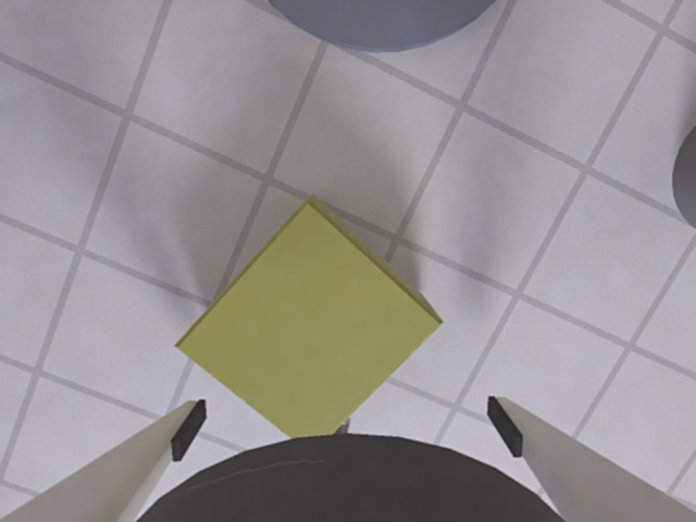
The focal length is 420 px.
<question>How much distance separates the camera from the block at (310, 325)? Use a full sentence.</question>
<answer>The distance between the camera and the block at (310, 325) comes out to 0.107 m.</answer>
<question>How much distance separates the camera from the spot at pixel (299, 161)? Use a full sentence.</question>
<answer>The distance between the camera and the spot at pixel (299, 161) comes out to 0.127 m.</answer>
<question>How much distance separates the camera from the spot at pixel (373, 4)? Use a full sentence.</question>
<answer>The distance between the camera and the spot at pixel (373, 4) comes out to 0.116 m.</answer>
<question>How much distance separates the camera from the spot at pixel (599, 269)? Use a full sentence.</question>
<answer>The distance between the camera and the spot at pixel (599, 269) comes out to 0.136 m.</answer>
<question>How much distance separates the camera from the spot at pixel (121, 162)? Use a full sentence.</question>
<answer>The distance between the camera and the spot at pixel (121, 162) comes out to 0.125 m.</answer>
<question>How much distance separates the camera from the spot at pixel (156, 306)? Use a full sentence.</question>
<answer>The distance between the camera and the spot at pixel (156, 306) comes out to 0.134 m.</answer>
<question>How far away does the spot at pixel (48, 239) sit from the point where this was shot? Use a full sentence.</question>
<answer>The distance between the camera and the spot at pixel (48, 239) comes out to 0.129 m.</answer>
